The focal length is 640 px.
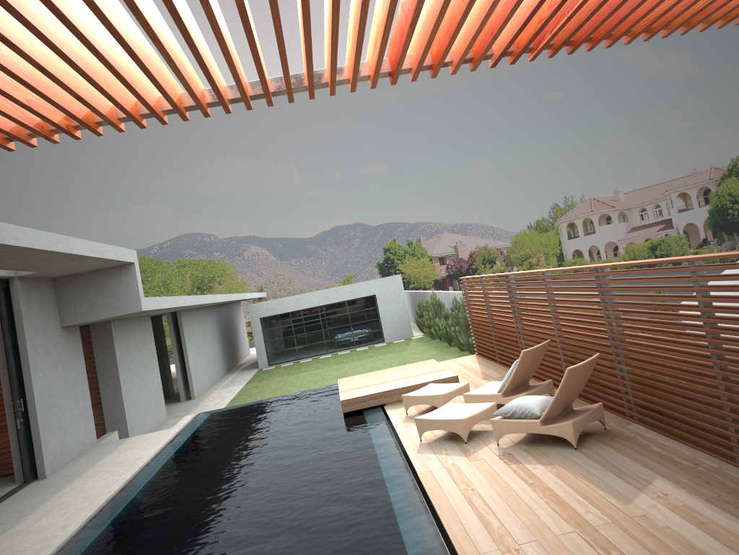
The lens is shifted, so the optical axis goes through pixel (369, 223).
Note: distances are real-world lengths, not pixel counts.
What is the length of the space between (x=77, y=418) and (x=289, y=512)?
7.16 metres

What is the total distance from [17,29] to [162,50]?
48cm

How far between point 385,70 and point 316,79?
1.19ft

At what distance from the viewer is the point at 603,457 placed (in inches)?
238

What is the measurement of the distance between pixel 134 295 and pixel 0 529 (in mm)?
4817

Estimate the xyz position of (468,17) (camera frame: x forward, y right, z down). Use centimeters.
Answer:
(297, 46, -96)

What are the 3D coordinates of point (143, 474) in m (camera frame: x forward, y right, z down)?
(9.16, -3.24, 3.59)

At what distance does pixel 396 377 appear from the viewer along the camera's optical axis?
11.7m

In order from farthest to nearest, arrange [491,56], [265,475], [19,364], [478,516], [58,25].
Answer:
[19,364] → [265,475] → [478,516] → [491,56] → [58,25]

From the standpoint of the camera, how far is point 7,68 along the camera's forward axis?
232 centimetres

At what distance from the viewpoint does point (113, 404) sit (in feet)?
47.0

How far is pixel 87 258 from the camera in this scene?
9.94 meters

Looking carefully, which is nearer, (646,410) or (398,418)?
(646,410)

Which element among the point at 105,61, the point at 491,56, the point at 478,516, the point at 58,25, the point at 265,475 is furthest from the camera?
the point at 265,475

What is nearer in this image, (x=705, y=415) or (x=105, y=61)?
(x=105, y=61)

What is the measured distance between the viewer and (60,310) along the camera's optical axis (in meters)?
11.8

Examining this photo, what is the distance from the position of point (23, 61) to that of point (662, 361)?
5.82 m

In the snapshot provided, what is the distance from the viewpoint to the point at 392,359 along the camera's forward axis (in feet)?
70.1

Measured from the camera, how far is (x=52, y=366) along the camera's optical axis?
11.1 meters

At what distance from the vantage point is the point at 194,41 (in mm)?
2415

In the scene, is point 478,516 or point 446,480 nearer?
point 478,516

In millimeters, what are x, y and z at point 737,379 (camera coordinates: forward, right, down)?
(5173, 2983, 1257)

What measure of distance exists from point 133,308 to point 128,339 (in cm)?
411
